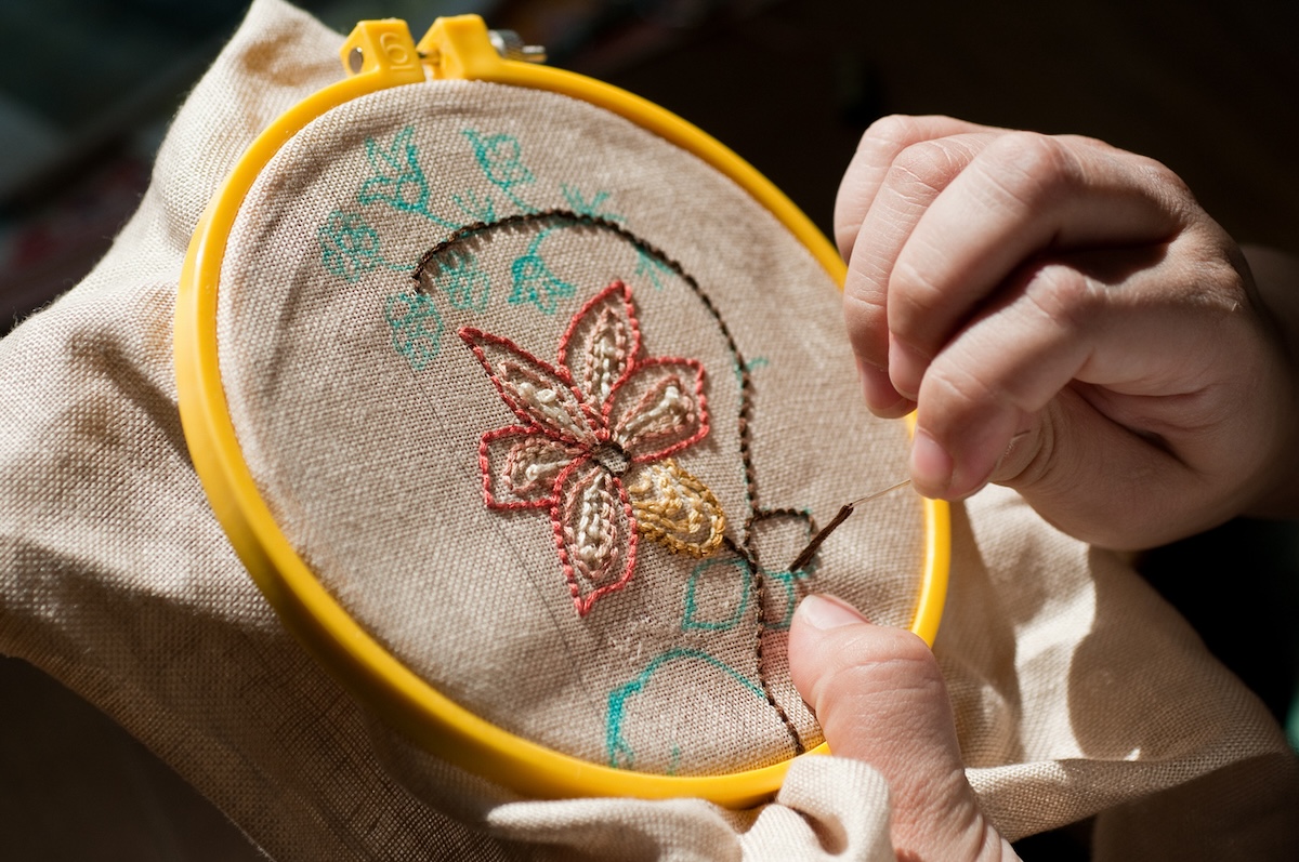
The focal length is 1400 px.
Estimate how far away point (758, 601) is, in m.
0.269
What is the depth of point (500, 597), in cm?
24.3
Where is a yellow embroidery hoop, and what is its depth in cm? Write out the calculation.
Position in the image: (260, 529)
Endpoints: (351, 36), (533, 795)
Apparent size = sqrt((533 - 351)**2 + (795 - 36)**2) = 781 px
Actual size ~ 13.3 cm
Depth = focal length * actual size / apparent size = 1400 * 13.3 / 781 = 23.8 cm
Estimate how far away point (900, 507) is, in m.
0.294
